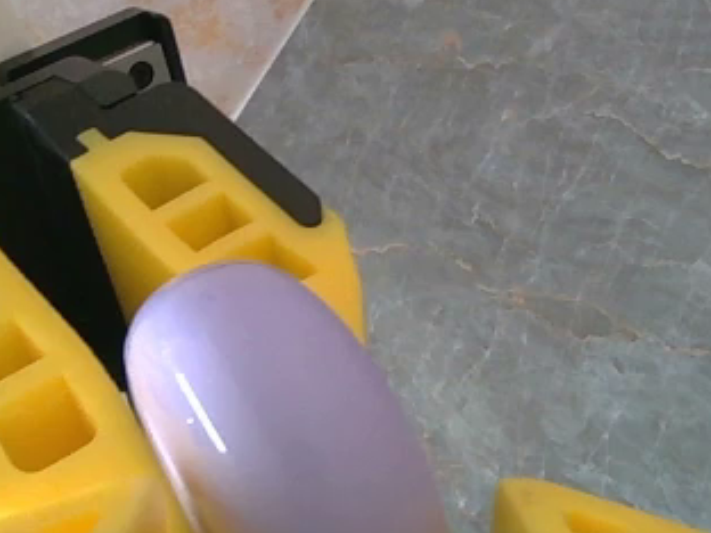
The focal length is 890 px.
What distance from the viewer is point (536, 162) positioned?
463mm

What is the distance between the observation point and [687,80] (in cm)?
41.1

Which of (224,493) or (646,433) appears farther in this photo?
(646,433)

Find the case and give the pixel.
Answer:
(283, 490)

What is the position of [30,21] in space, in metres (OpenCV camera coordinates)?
(-0.255, -0.192, 0.674)

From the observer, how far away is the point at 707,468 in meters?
0.36

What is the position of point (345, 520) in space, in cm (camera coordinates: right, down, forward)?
(-0.1, 2.2, 8.0)

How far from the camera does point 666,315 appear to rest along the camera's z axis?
1.270ft

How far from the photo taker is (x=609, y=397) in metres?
0.40

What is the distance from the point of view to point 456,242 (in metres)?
0.49

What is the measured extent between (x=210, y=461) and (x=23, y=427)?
36 mm

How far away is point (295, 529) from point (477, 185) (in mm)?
423

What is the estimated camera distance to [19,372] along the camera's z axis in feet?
0.36

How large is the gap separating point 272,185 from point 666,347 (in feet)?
0.95

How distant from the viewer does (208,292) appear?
8.9 centimetres

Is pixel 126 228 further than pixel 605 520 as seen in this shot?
Yes

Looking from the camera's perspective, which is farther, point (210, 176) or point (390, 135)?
point (390, 135)

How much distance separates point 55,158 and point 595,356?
316mm
